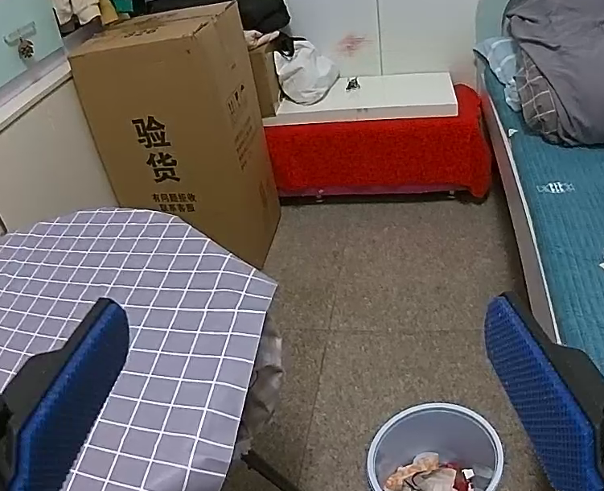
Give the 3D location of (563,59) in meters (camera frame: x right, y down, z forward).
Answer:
(0.718, -0.483, 1.147)

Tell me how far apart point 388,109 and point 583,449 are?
1648mm

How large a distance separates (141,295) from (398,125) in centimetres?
120.9

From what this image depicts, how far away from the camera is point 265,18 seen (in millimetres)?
1590

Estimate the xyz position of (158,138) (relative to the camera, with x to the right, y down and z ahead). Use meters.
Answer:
(-0.416, -0.303, 1.372)

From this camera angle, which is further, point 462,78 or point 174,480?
point 462,78

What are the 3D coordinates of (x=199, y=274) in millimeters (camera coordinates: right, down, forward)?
(-131, 38, 632)

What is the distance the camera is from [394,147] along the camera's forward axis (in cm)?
165.1

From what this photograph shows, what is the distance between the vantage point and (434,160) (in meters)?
1.657

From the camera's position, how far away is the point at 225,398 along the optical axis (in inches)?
18.99

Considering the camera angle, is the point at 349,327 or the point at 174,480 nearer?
the point at 174,480

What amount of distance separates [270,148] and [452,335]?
0.890 m

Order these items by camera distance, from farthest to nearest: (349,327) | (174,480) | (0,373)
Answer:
(349,327)
(0,373)
(174,480)

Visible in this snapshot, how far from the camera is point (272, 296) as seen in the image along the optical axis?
59.5 centimetres

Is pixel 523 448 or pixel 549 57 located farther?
pixel 549 57

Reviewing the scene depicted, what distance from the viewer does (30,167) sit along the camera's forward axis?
1.179 m

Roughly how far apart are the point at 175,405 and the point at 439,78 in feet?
5.359

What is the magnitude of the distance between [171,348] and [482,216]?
1.429 meters

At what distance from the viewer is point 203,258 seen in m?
0.656

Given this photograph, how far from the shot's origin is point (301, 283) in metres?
1.607

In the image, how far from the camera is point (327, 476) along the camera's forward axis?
1087 millimetres

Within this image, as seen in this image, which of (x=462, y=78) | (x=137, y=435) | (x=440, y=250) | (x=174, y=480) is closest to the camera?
(x=174, y=480)

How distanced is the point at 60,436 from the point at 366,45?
1.921 metres
